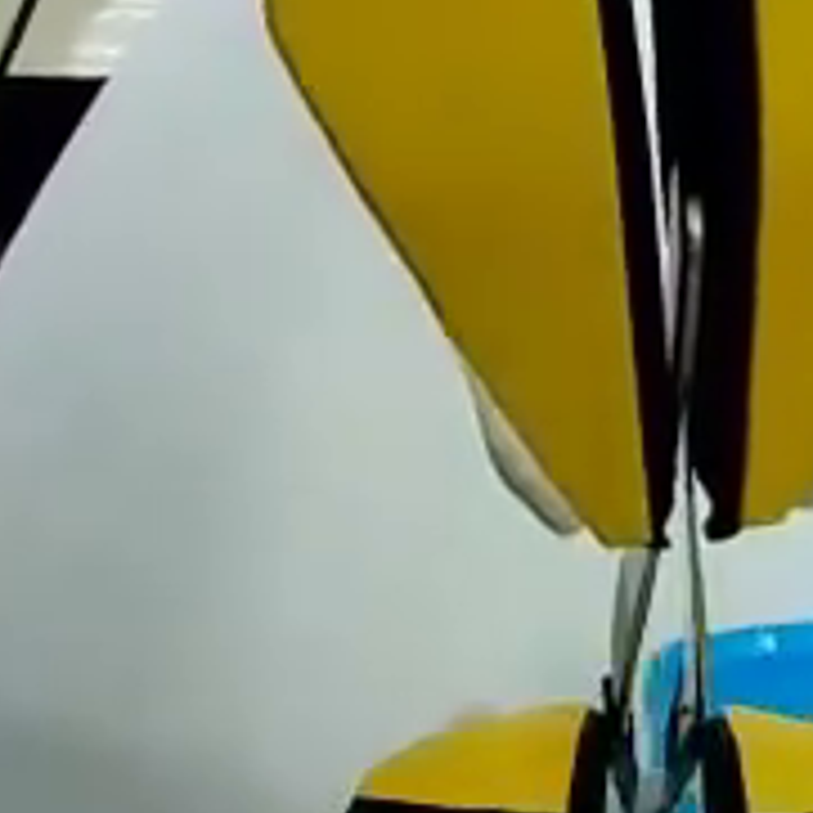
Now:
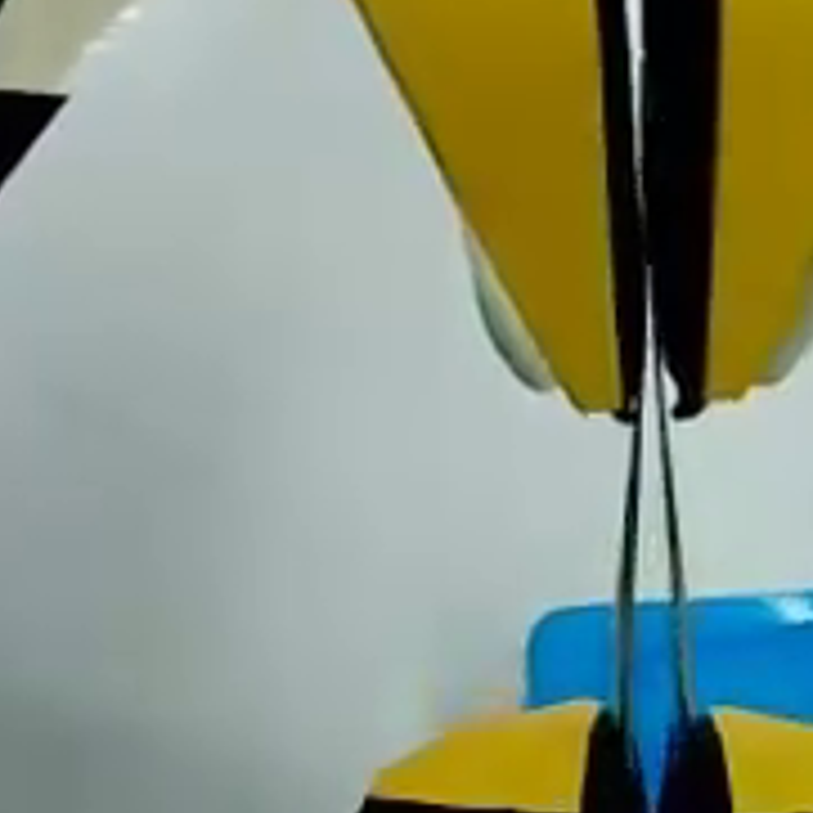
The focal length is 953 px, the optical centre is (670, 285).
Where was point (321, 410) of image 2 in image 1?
[390, 423]
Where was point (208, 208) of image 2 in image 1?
[253, 209]
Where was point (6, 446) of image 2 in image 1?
[66, 479]
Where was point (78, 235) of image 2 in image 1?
[119, 244]
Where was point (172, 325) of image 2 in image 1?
[228, 338]
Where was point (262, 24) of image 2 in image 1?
hidden
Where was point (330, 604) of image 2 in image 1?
[419, 629]
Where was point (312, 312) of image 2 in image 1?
[371, 317]
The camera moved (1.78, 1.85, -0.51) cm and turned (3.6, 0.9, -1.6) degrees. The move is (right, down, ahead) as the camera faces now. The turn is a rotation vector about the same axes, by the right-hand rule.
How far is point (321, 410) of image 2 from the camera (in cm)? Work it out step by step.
Same point in image 1: (390, 423)
Lens distortion: too large to triangulate
Depth by eye ≈ 28.8 cm
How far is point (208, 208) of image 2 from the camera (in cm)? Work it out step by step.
Same point in image 1: (253, 209)
Lens distortion: too large to triangulate
Depth by eye ≈ 36.3 cm
